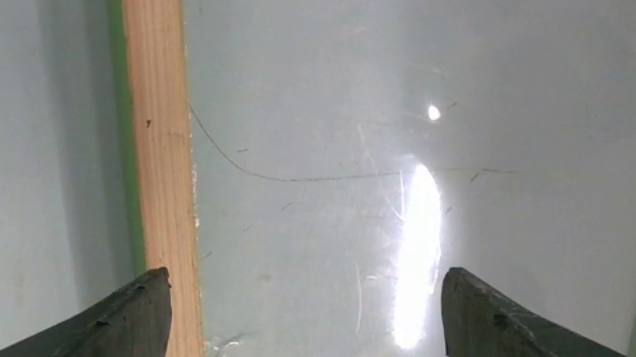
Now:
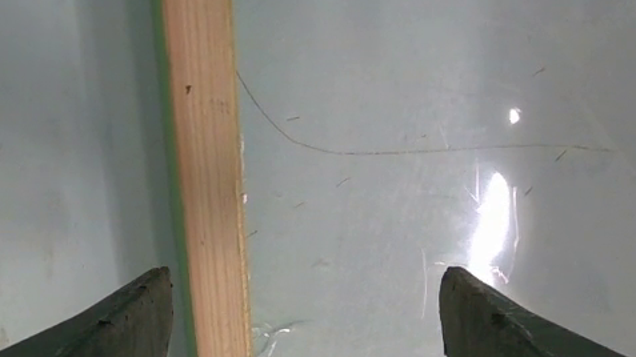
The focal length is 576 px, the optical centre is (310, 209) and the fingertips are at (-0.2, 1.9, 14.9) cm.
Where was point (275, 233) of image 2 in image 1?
[225, 254]
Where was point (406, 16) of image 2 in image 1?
[337, 60]
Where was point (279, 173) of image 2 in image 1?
[229, 199]
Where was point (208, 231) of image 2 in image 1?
[165, 252]
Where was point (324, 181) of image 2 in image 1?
[269, 206]
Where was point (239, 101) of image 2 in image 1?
[193, 135]
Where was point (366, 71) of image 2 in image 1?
[304, 107]
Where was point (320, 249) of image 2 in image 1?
[266, 267]
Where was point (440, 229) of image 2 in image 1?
[372, 246]
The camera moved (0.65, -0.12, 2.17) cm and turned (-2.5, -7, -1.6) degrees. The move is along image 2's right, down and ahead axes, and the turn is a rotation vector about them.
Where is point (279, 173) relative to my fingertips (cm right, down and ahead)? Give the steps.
Same point in image 1: (229, 199)
Lens distortion: small
Corrected for the turn = (229, 199) rotated by (2.5, 7, 1.6) degrees = (300, 173)
Shift in x = 300 − 279 = 21 px
Pixels from centre = 300 − 310 = -10 px
Depth = (focal length × move right − pixels from centre × move ahead) ÷ shift = (576 × 0.65 − (-10) × 2.17) ÷ 21 = (374.4 − (-21.7)) ÷ 21 = 396.1 ÷ 21 = 18.9 cm
Right of the camera = (x − centre x) × depth ÷ focal length = (279 − 310) × 18.9 ÷ 576 = -1.0 cm
Down from the camera = (y − centre y) × depth ÷ focal length = (173 − 209) × 18.9 ÷ 576 = -1.2 cm
From the fingertips = (right, down, depth) − fingertips = (-1.0, -1.2, 18.9) − (-0.2, 1.9, 14.9) = (-0.8, -3.1, 4.0) cm
If I closed now, would that point be between the fingertips? no
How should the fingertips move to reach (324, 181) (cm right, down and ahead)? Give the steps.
Same point in image 1: (269, 206)
Lens distortion: small
Corrected for the turn = (269, 206) rotated by (2.5, 7, 1.6) degrees = (340, 181)
Shift in x = 340 − 324 = 16 px
Pixels from centre = 340 − 310 = 30 px
Depth = (focal length × move right − pixels from centre × move ahead) ÷ shift = (576 × 0.65 − 30 × 2.17) ÷ 16 = (374.4 − 65.1) ÷ 16 = 309.3 ÷ 16 = 19.3 cm
Right of the camera = (x − centre x) × depth ÷ focal length = (324 − 310) × 19.3 ÷ 576 = 0.5 cm
Down from the camera = (y − centre y) × depth ÷ focal length = (181 − 209) × 19.3 ÷ 576 = -0.9 cm
From the fingertips = (right, down, depth) − fingertips = (0.5, -0.9, 19.3) − (-0.2, 1.9, 14.9) = (0.7, -2.8, 4.4) cm
If I closed now, would that point be between the fingertips? no
